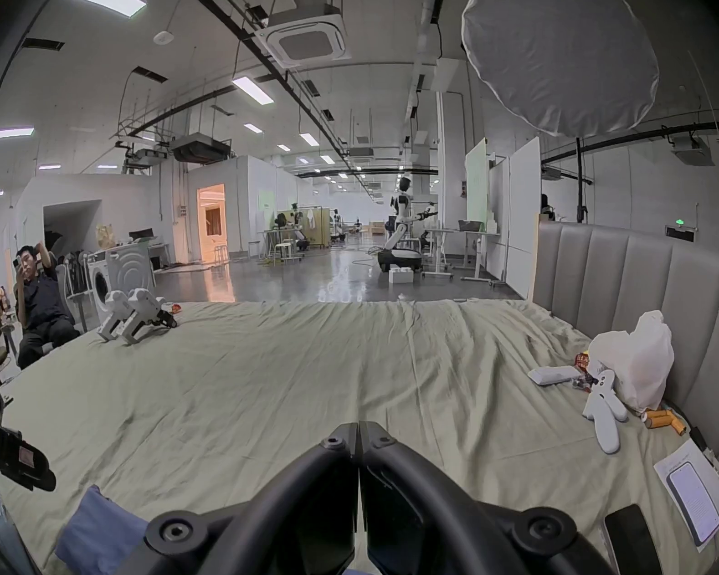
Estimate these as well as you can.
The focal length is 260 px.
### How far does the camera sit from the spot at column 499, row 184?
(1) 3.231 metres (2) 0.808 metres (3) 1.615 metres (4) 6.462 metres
1

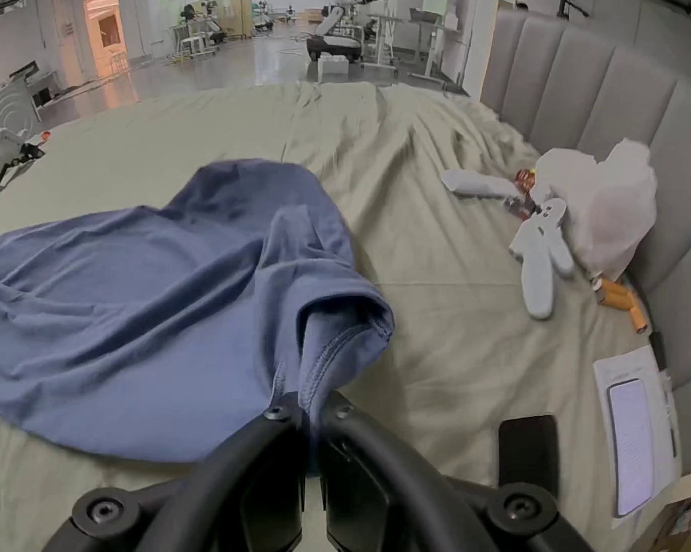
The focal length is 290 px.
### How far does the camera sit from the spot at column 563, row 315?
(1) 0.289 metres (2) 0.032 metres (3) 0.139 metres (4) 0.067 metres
1

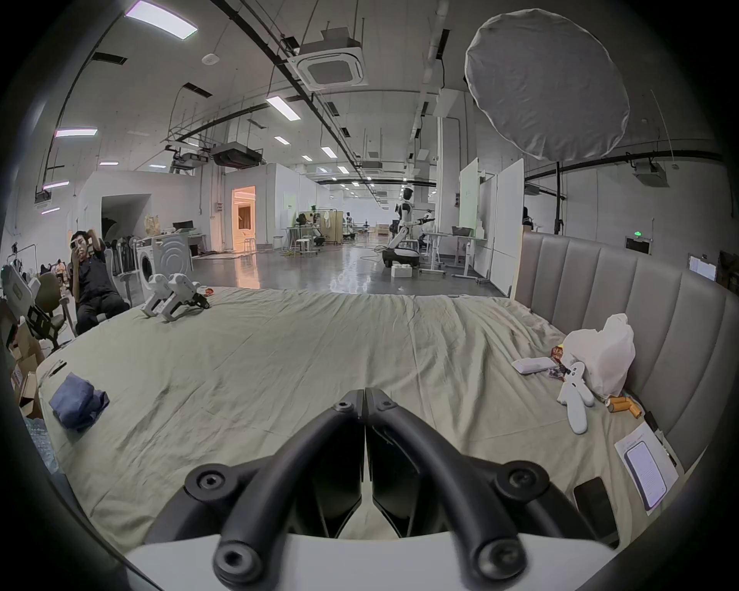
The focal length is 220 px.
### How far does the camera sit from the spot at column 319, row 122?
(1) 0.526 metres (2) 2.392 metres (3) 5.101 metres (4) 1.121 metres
3

